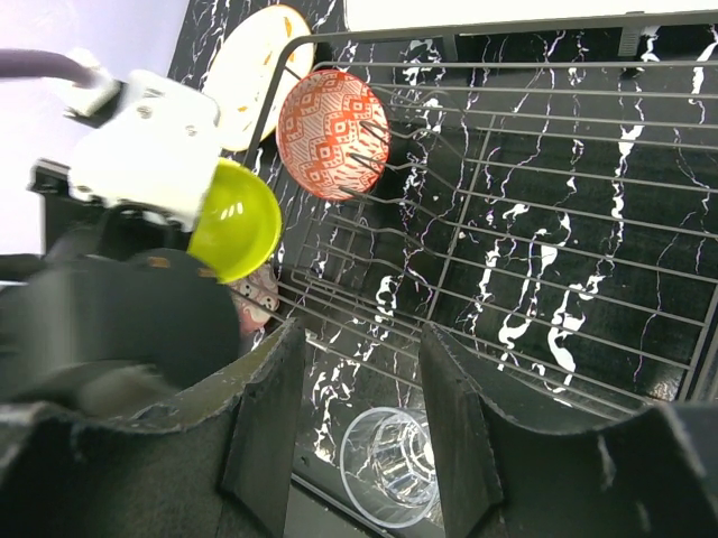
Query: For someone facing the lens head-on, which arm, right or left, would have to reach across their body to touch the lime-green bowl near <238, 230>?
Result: Left
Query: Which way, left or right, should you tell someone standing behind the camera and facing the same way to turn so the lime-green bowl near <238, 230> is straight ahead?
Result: Left
